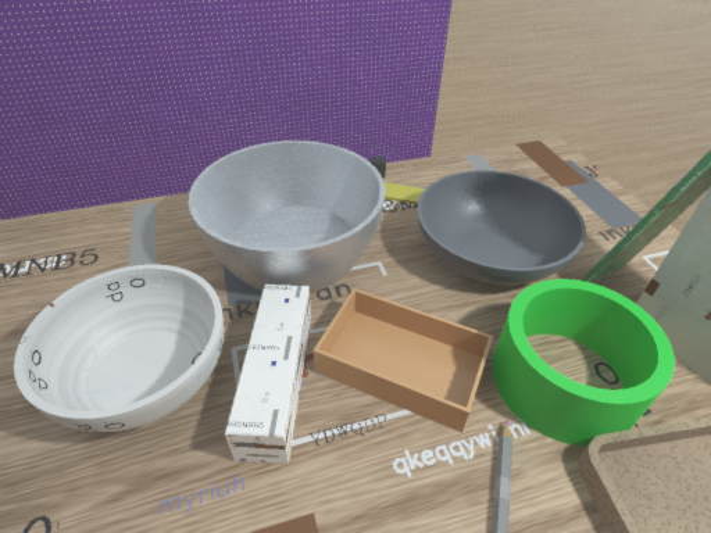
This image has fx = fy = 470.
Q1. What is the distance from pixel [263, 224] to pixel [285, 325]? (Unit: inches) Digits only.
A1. 5.7

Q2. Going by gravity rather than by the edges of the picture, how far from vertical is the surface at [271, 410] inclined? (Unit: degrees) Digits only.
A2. 90

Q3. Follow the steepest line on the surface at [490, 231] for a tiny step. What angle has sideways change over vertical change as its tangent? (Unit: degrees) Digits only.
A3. 87

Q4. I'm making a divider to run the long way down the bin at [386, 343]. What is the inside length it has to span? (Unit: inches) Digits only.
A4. 3.8

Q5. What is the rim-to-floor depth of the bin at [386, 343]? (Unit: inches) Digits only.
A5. 0.9

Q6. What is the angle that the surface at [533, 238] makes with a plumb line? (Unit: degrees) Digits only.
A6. 56

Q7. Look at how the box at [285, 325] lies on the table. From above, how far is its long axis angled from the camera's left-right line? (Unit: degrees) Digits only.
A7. 87

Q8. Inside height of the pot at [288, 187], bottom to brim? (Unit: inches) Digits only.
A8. 2.2

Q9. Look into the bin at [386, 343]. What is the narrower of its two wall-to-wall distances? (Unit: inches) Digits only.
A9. 2.2

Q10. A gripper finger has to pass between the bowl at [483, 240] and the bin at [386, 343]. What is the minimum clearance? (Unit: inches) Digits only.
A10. 1.8

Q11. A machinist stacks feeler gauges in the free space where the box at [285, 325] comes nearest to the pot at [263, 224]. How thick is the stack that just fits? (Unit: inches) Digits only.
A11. 0.2

